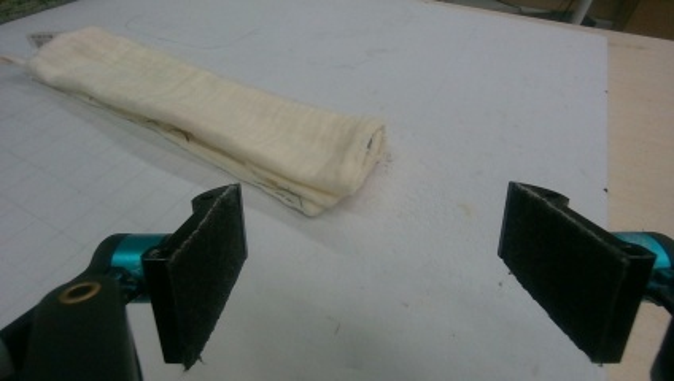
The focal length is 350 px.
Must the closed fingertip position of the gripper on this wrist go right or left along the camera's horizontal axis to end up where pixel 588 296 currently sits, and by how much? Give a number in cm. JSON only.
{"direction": "right", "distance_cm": 4.3}

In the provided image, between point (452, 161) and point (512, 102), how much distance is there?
0.306 feet

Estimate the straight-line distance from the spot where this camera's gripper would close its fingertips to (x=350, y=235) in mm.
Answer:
70

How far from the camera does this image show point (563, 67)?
30.8cm

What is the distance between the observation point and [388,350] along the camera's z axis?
14.2 cm

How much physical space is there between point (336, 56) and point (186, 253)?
0.950 ft

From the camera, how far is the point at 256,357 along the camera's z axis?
0.139 meters

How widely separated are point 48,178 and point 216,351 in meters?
0.164

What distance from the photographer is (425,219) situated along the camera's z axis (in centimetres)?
18.8

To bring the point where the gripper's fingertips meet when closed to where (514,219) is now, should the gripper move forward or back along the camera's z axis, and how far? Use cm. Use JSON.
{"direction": "back", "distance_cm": 1.8}

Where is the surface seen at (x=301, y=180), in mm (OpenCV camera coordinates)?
(-18, -6, 183)

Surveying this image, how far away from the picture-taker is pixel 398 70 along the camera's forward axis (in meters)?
0.302

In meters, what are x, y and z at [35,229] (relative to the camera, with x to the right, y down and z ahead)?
(-0.161, 0.021, 0.184)

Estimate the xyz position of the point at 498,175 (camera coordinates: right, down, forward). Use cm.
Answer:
(10.0, -1.0, 21.2)

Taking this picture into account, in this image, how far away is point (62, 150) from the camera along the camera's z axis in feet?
0.754

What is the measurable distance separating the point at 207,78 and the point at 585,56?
0.341 m

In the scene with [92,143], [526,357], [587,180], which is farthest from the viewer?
[92,143]

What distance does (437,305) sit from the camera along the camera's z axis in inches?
6.09

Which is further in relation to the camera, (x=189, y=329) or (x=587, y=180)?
(x=587, y=180)

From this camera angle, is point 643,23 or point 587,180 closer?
point 587,180

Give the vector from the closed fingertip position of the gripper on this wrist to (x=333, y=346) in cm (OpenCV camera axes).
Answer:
(-1.0, 5.6, 3.0)

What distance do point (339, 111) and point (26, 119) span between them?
23.3 centimetres

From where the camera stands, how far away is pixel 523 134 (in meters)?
0.240

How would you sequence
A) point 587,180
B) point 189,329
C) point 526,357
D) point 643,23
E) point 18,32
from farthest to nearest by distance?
1. point 643,23
2. point 18,32
3. point 587,180
4. point 526,357
5. point 189,329

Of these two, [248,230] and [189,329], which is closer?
[189,329]

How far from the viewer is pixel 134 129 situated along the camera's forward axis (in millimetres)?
245

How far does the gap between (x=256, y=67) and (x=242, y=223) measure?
0.242m
